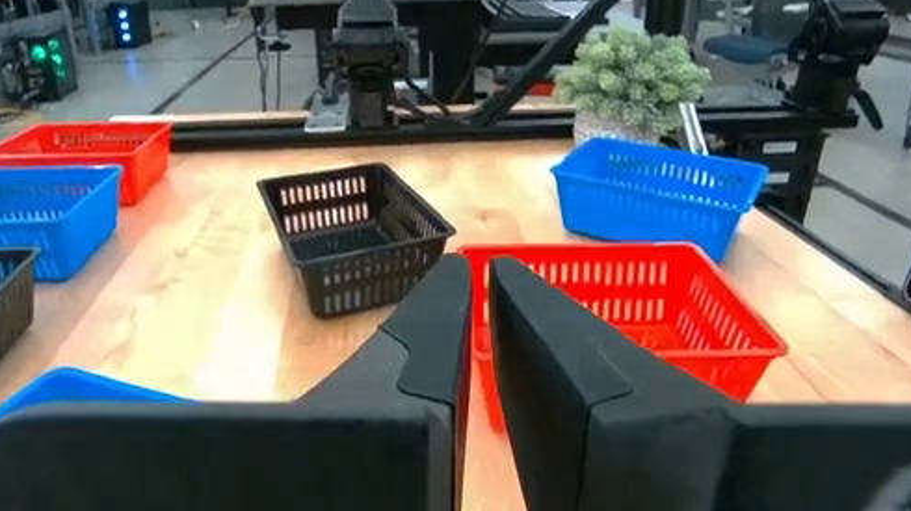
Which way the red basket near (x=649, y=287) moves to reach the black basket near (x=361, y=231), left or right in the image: left.
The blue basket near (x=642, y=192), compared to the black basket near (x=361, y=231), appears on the right side in the image.
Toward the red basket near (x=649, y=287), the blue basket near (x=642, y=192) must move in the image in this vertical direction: down.
